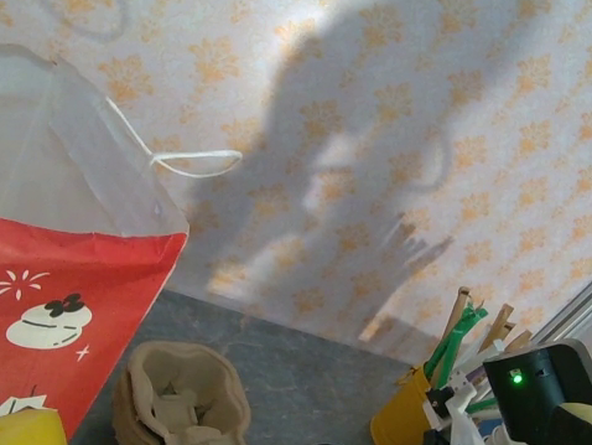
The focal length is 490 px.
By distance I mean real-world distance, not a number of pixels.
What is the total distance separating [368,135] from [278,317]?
31.0 centimetres

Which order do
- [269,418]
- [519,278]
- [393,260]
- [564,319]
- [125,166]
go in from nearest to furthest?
1. [125,166]
2. [269,418]
3. [393,260]
4. [519,278]
5. [564,319]

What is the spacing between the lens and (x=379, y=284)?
765mm

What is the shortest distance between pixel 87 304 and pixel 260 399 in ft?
1.193

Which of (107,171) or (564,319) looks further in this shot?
(564,319)

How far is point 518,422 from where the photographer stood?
332 mm

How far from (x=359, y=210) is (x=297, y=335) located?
0.208 m

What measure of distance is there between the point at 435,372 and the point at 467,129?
1.043ft

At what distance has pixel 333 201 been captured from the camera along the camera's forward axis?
0.665 meters

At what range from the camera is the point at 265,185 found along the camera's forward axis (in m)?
0.630

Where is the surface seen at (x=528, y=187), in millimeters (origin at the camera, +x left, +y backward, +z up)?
(-346, -725, 51)

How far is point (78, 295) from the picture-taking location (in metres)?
0.242

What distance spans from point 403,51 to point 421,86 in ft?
0.169

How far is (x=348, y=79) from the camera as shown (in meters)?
0.580

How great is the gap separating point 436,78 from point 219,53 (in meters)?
0.263

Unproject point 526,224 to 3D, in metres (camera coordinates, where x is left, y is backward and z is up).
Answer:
(-0.365, -0.765, -0.004)

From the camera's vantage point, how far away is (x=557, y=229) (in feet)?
2.572

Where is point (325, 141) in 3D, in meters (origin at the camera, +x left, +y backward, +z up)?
(-0.037, -0.616, 0.100)

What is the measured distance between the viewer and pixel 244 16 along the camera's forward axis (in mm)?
520

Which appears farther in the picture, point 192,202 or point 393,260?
point 393,260

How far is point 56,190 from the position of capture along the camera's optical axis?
0.368m

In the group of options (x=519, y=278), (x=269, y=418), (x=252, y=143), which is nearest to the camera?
(x=269, y=418)

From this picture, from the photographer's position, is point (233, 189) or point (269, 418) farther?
point (233, 189)
